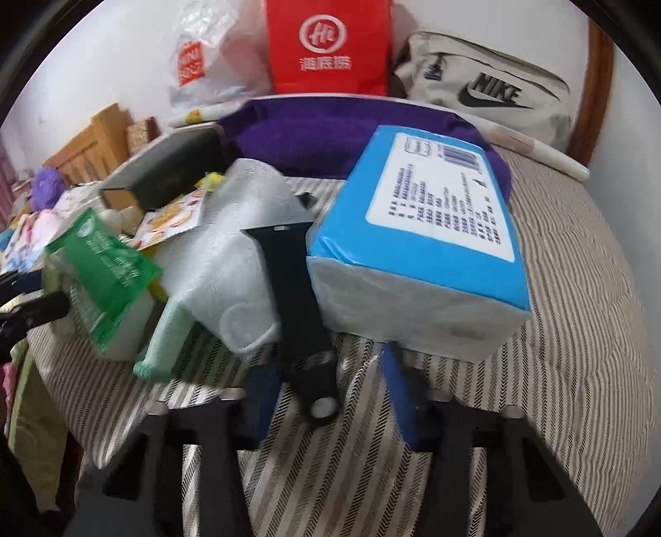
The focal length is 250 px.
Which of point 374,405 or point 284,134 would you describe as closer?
point 374,405

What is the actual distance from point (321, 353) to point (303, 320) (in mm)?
18

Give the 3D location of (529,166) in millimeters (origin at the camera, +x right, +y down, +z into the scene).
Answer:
(303, -179, 281)

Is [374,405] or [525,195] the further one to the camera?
[525,195]

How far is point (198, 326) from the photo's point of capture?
13.5cm

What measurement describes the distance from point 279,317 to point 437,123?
1.143 ft

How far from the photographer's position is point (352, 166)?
0.699 feet

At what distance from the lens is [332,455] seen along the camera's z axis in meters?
0.10

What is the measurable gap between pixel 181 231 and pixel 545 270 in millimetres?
258

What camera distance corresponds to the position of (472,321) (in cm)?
8.8

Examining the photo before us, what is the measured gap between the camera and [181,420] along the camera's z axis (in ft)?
0.21

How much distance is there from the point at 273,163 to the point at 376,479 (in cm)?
25.7

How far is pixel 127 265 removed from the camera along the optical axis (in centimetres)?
10.1

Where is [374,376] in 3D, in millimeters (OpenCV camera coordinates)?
(19, 47, 118)

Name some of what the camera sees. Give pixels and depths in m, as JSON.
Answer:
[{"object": "black strap", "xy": [297, 297], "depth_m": 0.104}, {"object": "blue tissue pack", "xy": [420, 248], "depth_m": 0.087}, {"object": "white cloth", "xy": [231, 269], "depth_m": 0.098}]

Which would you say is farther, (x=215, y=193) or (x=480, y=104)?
(x=480, y=104)

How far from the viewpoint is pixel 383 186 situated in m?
0.11

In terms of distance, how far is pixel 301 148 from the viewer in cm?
20.9
